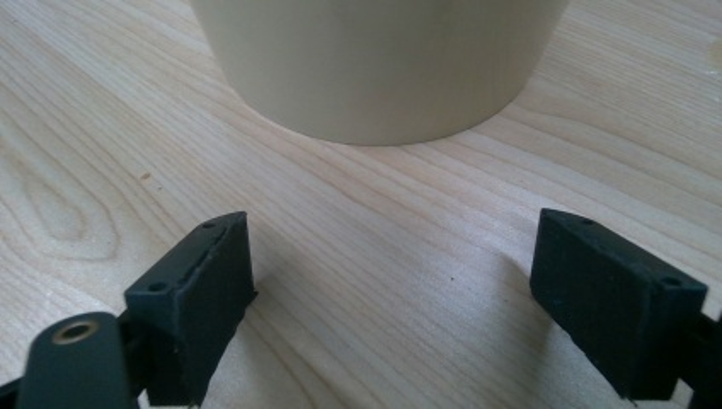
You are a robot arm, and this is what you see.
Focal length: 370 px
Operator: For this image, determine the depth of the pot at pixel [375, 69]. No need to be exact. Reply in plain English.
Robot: From the lens, the pot at pixel [375, 69] is about 99 mm away.
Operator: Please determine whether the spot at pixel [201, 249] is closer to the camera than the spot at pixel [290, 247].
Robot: yes
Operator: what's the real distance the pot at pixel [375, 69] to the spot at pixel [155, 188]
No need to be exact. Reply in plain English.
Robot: A string stretched from the pot at pixel [375, 69] to the spot at pixel [155, 188] would measure 79 mm.
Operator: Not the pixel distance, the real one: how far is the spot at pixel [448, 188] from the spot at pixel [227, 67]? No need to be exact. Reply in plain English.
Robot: As the crow flies, the spot at pixel [448, 188] to the spot at pixel [227, 67] is 87 mm.
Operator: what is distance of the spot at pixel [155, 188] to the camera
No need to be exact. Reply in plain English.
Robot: Measured from the camera, the spot at pixel [155, 188] is 118 mm away.
